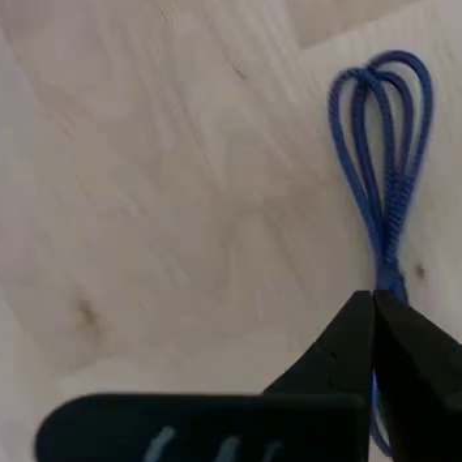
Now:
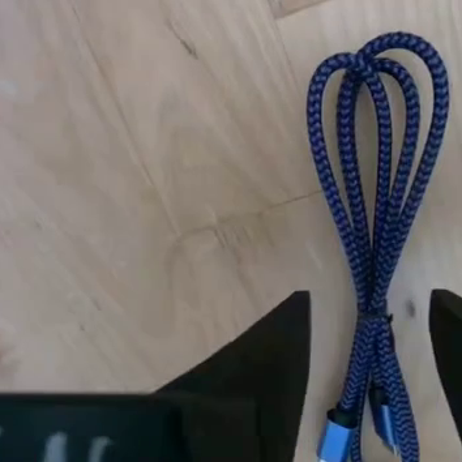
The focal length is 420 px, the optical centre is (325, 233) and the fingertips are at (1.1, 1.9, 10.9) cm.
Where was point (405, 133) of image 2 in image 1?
[404, 126]
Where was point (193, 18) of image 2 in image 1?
[244, 52]
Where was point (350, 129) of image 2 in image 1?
[361, 124]
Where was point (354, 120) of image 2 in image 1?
[364, 117]
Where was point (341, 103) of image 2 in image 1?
[353, 106]
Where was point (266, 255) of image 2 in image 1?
[301, 229]
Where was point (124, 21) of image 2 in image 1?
[194, 57]
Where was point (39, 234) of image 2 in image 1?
[129, 220]
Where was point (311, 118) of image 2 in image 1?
[332, 116]
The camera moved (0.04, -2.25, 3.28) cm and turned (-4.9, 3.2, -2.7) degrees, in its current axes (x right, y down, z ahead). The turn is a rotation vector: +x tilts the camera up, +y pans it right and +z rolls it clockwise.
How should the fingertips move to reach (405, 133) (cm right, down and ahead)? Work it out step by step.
Match in image 1: (404, 126)
Lens distortion: small
Corrected for the turn = (404, 126) rotated by (4.9, -3.2, 2.7) degrees = (387, 91)
Parallax in y = 91 - 133 = -42 px
Pixels from centre = 91 - 233 = -142 px
Depth = (focal length · move down - pixels from centre · move ahead) / parallax = (420 · (-2.25) - (-142) · 3.28) / (-42) = (-945 - (-465.76)) / (-42) = -479.24 / (-42) = 11.4 cm
Right of the camera = (x - centre x) · depth / focal length = (405 - 325) · 11.4 / 420 = 2.2 cm
Down from the camera = (y - centre y) · depth / focal length = (133 - 233) · 11.4 / 420 = -2.7 cm
Offset = (right, down, depth) - fingertips = (2.2, -2.7, 11.4) - (1.1, 1.9, 10.9) = (1.1, -4.6, 0.5) cm
Between the fingers? no
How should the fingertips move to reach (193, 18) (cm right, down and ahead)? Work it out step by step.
Match in image 1: (244, 52)
Lens distortion: small
Corrected for the turn = (244, 52) rotated by (4.9, -3.2, 2.7) degrees = (225, 1)
Parallax in x = 225 - 193 = 32 px
Pixels from centre = 225 - 325 = -100 px
Depth = (focal length · move right - pixels from centre · move ahead) / parallax = (420 · 0.04 - (-100) · 3.28) / 32 = (16.8 - (-328)) / 32 = 344.8 / 32 = 10.8 cm
Right of the camera = (x - centre x) · depth / focal length = (193 - 325) · 10.8 / 420 = -3.4 cm
Down from the camera = (y - centre y) · depth / focal length = (18 - 233) · 10.8 / 420 = -5.5 cm
Offset = (right, down, depth) - fingertips = (-3.4, -5.5, 10.8) - (1.1, 1.9, 10.9) = (-4.5, -7.4, -0.1) cm
Between the fingers? no
